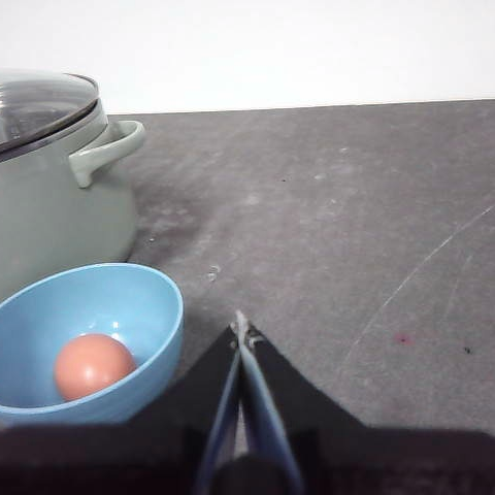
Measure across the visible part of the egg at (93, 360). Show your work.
Actual size ≈ 4.1 cm
Opposite edges: (55, 378), (124, 346)
Size in pixels = √((124 − 55)² + (378 − 346)²) = 76 px
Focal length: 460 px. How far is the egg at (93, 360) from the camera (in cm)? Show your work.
Depth = focal length × actual size ÷ size in pixels = 460 × 4.1 ÷ 76 = 24.8 cm
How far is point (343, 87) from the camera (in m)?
0.721
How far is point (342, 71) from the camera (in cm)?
70.9
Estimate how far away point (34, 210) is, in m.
0.298
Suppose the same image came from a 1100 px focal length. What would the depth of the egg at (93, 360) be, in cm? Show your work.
Depth = focal length × actual size ÷ size in pixels = 1100 × 4.1 ÷ 76 = 59.3 cm
